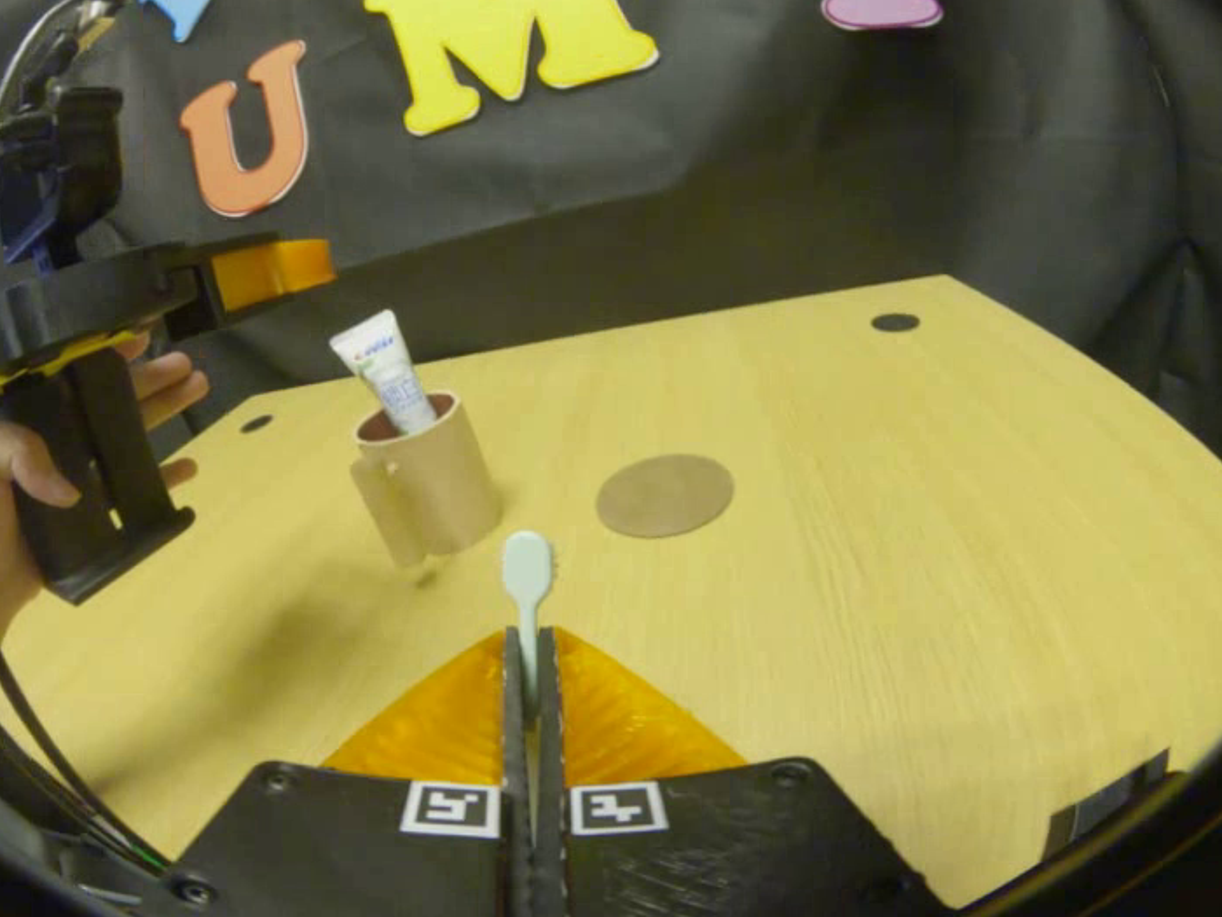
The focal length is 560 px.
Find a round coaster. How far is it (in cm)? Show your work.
Position in the image: (669, 491)
Edges: (598, 504), (732, 488)
Size in pixels = sqrt((732 - 598)**2 + (504 - 488)**2) = 135 px
Real size ~ 9.3 cm
Distance from the camera = focal length * real size / size in pixels = 560 * 9.3 / 135 = 38.6 cm
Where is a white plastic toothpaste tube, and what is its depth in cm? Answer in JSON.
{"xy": [383, 374], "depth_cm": 34.6}
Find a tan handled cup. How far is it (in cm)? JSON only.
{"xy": [421, 474], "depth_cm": 34.4}
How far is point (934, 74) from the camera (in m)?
0.43
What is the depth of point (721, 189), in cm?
61.5
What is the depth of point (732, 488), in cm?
35.5
